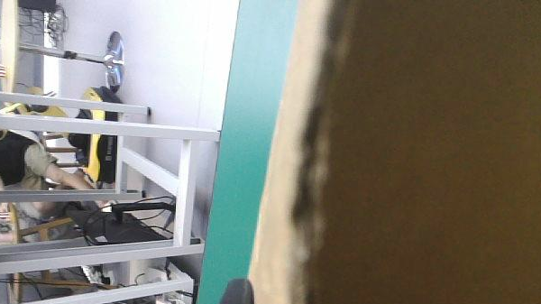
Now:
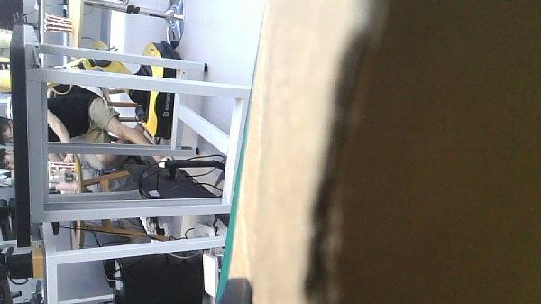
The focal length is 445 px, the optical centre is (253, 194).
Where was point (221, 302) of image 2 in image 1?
on the gripper
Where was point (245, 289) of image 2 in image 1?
on the gripper
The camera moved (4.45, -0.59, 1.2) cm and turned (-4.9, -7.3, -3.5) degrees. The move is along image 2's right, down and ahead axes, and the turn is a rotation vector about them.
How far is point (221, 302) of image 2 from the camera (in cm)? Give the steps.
In image 1: it moves with the camera, so can't triangulate
Depth: about 10.1 cm
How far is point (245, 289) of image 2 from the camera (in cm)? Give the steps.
In image 1: it moves with the camera, so can't triangulate
Depth: about 10.7 cm
